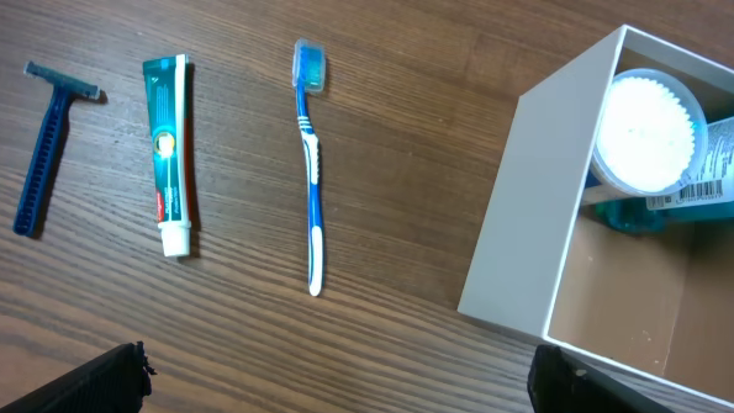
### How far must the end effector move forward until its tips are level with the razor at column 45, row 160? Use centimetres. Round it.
19 cm

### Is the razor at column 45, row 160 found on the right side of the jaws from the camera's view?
no

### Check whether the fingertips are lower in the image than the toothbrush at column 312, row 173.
yes

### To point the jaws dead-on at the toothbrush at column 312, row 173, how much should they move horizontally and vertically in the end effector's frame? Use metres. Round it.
0.02 m left, then 0.02 m down

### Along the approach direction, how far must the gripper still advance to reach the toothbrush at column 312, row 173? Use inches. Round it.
8 in

